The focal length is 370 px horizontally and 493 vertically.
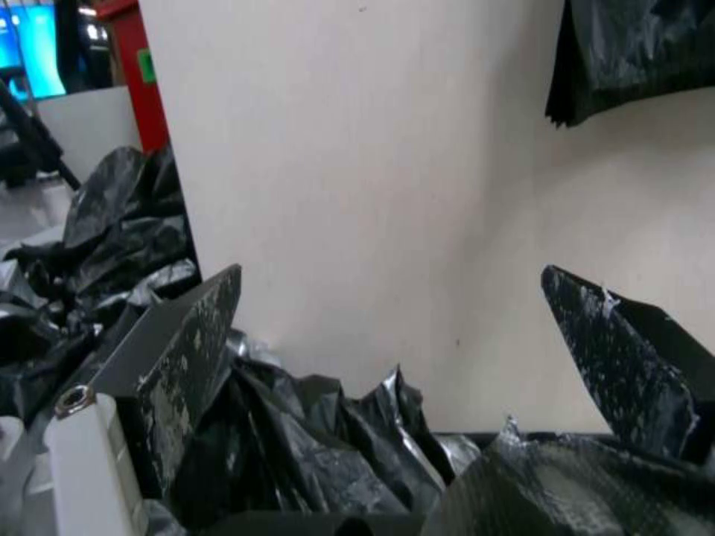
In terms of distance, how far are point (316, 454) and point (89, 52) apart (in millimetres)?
1334

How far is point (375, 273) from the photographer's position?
0.495 metres

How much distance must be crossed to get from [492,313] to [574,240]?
117 mm

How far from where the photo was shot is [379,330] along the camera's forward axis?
52.0 cm

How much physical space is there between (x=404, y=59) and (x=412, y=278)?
20.3 cm

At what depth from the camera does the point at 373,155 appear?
0.447m

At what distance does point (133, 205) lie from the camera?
0.528 metres

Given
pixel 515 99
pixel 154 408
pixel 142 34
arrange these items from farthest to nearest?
pixel 142 34 → pixel 515 99 → pixel 154 408

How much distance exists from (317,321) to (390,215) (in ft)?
0.535

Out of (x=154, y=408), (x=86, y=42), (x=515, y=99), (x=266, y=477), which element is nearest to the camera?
(x=154, y=408)

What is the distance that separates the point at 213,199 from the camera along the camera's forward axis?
50.4 cm

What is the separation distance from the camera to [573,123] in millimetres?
342

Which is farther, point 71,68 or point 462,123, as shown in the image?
point 71,68

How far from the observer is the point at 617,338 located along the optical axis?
0.092 meters

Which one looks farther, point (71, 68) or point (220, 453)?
point (71, 68)

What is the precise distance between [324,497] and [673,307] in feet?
1.462

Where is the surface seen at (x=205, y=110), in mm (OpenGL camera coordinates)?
(-199, 154, -468)

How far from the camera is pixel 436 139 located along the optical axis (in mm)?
428

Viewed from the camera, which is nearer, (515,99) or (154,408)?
(154,408)

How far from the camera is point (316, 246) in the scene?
49.7 centimetres

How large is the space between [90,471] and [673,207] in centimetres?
53.1

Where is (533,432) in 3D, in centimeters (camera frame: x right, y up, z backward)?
(25.0, -17.7, -52.3)

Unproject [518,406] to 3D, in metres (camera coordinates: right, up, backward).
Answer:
(0.225, -0.146, -0.517)
